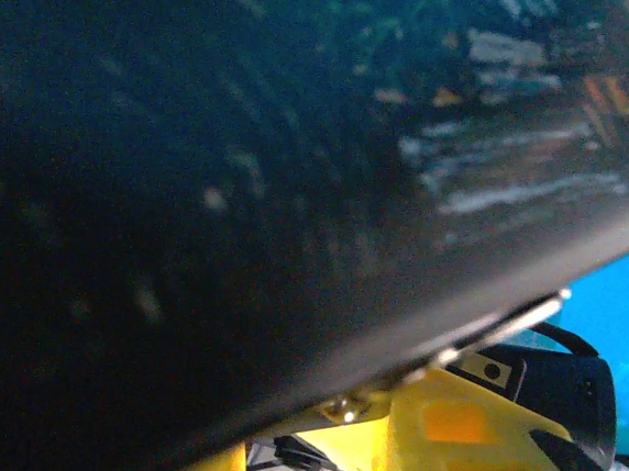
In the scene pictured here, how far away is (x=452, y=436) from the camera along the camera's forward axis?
0.063 metres

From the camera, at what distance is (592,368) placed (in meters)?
0.222

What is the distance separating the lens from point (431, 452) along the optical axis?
0.189ft

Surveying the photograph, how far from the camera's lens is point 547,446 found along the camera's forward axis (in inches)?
2.31

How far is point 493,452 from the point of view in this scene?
5.7 centimetres

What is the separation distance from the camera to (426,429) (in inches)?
2.47

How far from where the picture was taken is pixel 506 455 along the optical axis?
0.188 feet

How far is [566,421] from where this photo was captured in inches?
8.35
